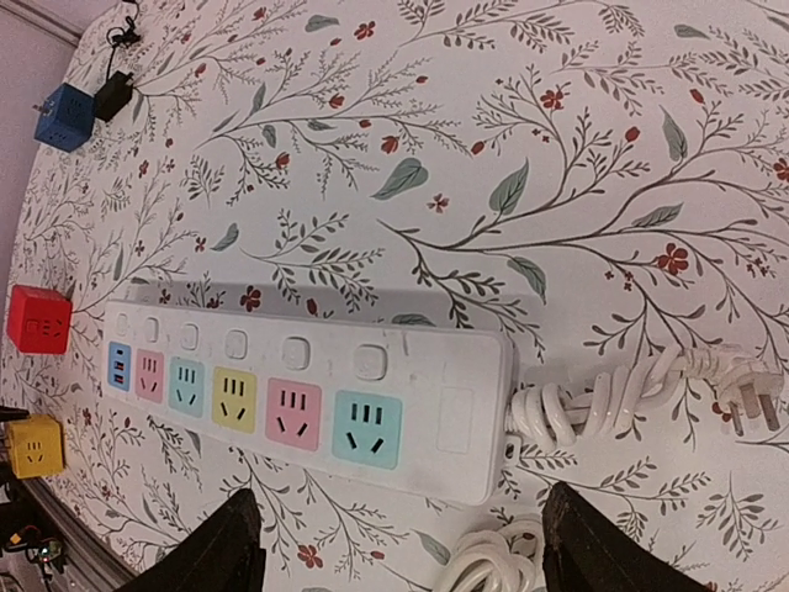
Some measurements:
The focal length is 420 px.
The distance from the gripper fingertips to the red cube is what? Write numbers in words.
Forty-three centimetres.
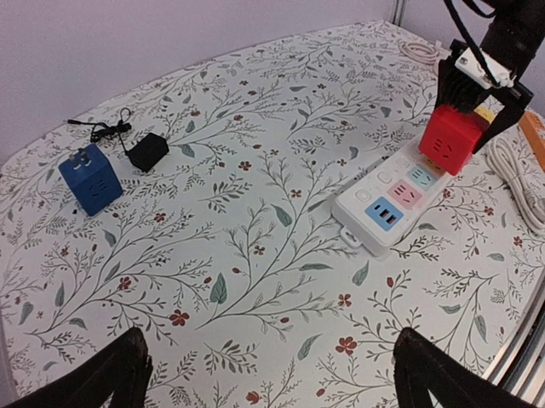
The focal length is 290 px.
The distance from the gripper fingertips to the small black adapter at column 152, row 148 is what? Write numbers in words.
Thirty-four centimetres.
